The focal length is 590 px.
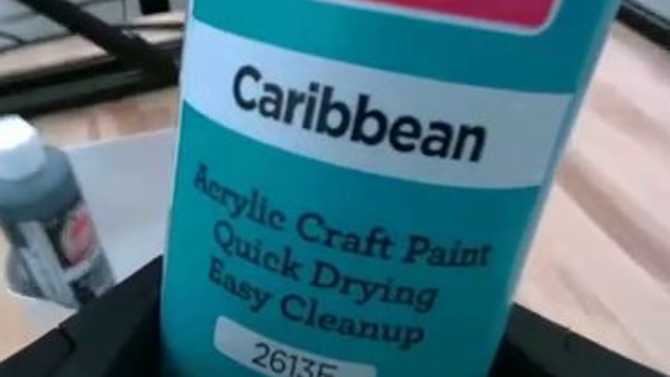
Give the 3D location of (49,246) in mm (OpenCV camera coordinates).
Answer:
(-157, 32, 303)

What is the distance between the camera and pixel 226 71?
0.061 meters

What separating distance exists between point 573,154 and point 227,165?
1.704 ft

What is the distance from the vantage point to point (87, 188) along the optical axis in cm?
42.6

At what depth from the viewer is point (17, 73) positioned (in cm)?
60.1

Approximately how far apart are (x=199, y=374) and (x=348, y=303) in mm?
23

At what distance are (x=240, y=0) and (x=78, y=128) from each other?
55.8cm

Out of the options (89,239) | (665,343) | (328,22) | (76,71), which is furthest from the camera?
(76,71)

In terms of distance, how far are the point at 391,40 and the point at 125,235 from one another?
42.7 cm

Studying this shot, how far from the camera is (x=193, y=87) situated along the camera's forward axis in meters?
0.066

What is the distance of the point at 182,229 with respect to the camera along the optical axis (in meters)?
0.071

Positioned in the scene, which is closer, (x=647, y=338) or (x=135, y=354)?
(x=135, y=354)

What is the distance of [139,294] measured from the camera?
83mm

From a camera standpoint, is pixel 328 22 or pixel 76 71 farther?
pixel 76 71

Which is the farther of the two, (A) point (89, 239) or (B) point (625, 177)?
(B) point (625, 177)

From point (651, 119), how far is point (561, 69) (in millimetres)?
575

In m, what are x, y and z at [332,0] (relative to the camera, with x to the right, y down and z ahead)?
(0.000, -0.017, 0.055)

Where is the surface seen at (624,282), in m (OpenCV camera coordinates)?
(0.193, 0.064, 0.434)

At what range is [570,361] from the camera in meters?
0.073

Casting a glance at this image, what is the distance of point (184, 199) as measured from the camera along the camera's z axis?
0.229 feet

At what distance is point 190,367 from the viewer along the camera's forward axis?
2.89 inches

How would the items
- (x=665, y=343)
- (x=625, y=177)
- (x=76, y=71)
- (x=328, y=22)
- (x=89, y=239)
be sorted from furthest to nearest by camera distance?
(x=76, y=71) > (x=625, y=177) > (x=665, y=343) > (x=89, y=239) > (x=328, y=22)

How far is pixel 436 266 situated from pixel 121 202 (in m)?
0.420
